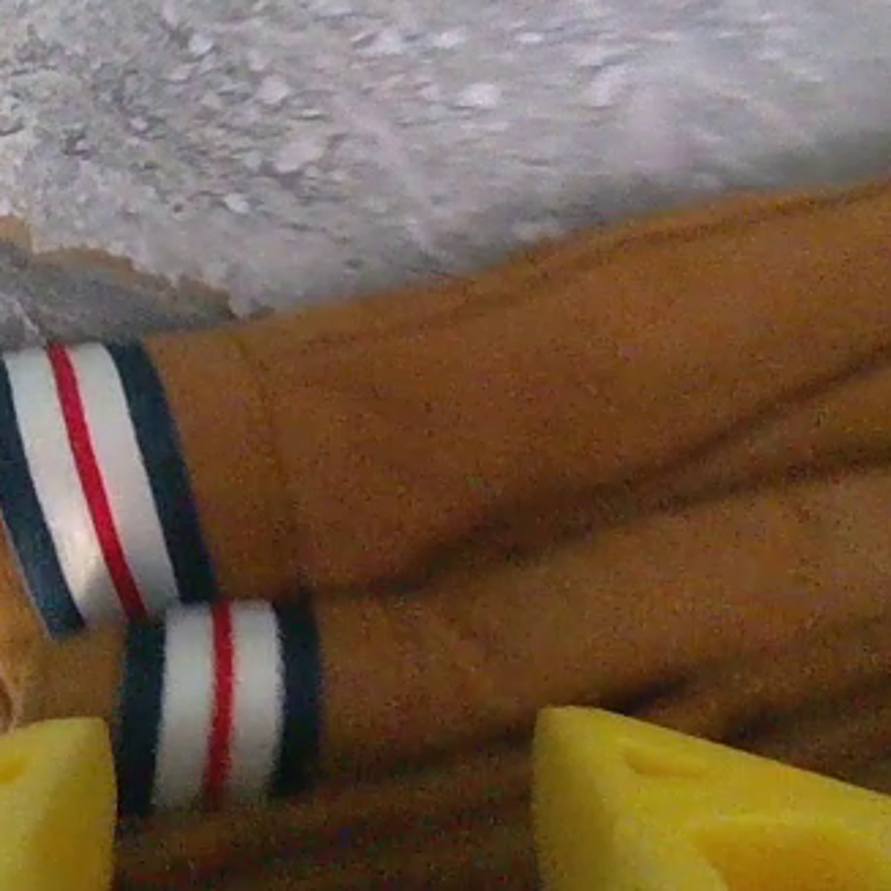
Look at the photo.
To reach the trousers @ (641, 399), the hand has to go right.
